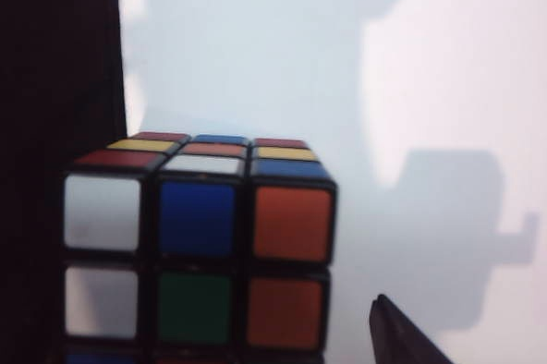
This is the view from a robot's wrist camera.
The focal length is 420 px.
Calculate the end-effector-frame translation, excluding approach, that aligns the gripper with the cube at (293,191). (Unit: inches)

0.6 inches right / 1.2 inches up.

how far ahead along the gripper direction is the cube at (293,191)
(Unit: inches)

About 0.2 inches.

